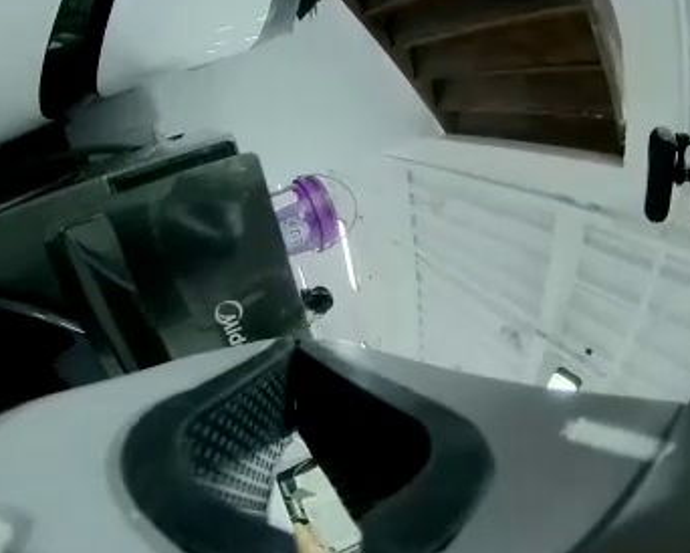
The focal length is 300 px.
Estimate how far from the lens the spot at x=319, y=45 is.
139.8 cm, roughly.
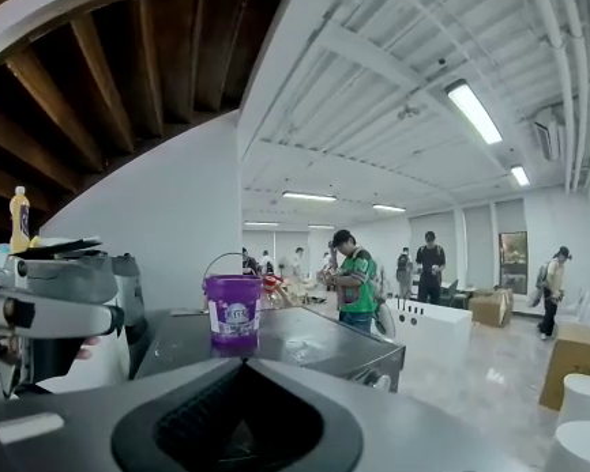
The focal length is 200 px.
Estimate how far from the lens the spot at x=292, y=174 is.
374.9 cm, roughly.
